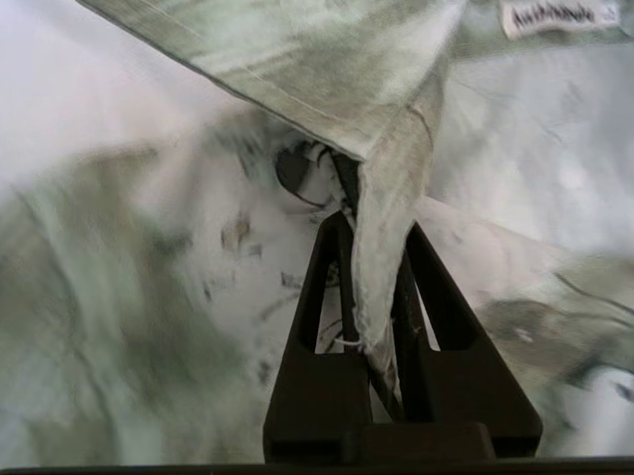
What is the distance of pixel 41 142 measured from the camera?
0.481 ft

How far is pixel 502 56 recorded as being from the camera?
172 mm

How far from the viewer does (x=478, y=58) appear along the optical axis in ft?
0.561

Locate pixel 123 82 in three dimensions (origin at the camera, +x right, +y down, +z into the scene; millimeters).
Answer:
(-69, -56, 157)

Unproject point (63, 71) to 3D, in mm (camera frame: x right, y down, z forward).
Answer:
(-89, -59, 154)

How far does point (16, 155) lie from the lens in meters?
0.144

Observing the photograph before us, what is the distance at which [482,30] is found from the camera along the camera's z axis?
0.563 ft

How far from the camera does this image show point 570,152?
0.166 m

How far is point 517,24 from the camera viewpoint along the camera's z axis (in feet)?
0.563

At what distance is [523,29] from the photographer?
17.2cm

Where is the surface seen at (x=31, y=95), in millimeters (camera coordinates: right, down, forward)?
(-98, -49, 150)

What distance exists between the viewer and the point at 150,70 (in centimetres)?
15.9
